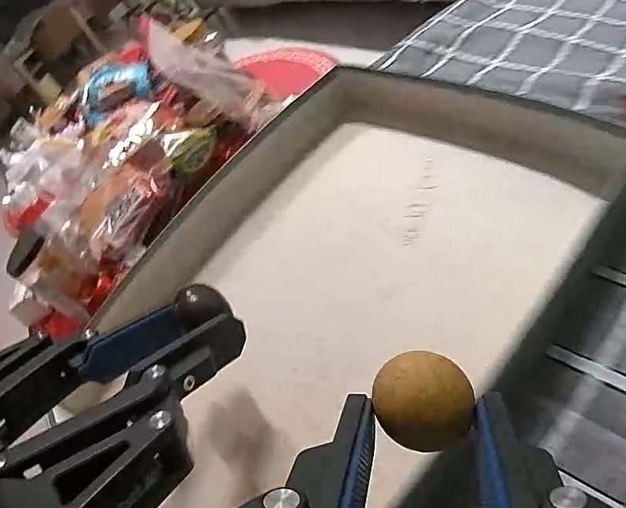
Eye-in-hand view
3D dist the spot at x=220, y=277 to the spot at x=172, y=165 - 15 inches.
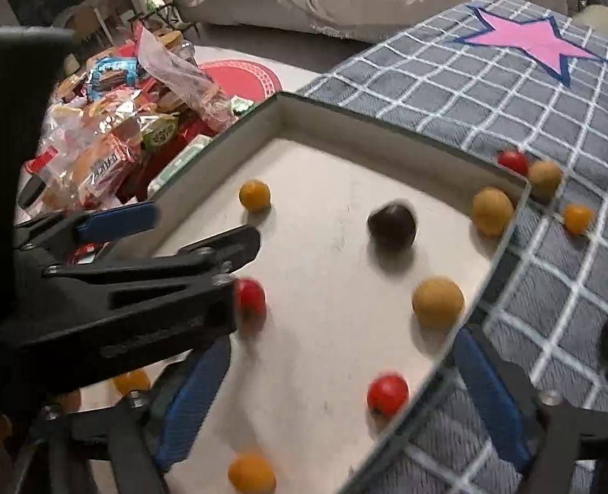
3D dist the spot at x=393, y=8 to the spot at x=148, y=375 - 46 inches.
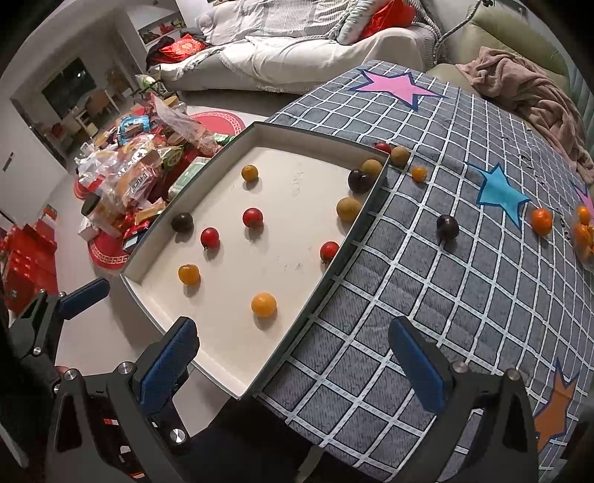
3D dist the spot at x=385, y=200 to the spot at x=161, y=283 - 11 inches.
